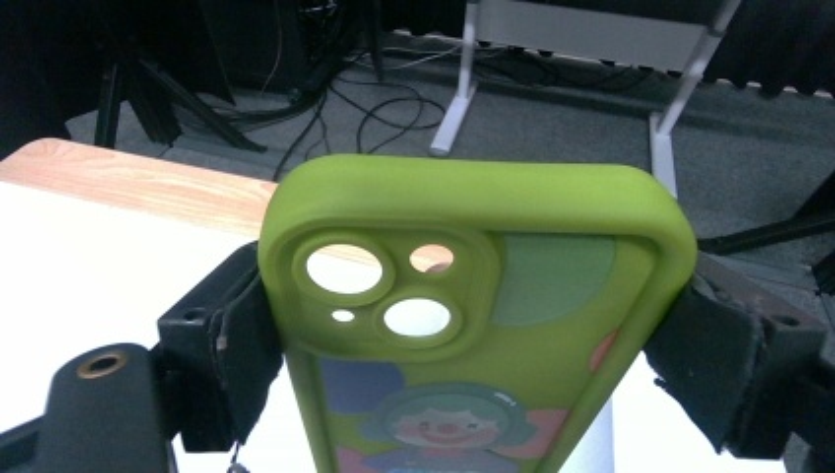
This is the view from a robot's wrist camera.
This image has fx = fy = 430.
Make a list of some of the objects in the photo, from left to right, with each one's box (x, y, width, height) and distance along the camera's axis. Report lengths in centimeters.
- black tripod: [85, 0, 181, 152], 136.2 cm
- black cable: [221, 93, 98, 37], 155.5 cm
- black cable: [329, 77, 116, 77], 173.6 cm
- white metal stand: [431, 0, 311, 195], 142.3 cm
- black cable: [477, 49, 177, 44], 184.0 cm
- black tripod: [699, 171, 136, 125], 102.1 cm

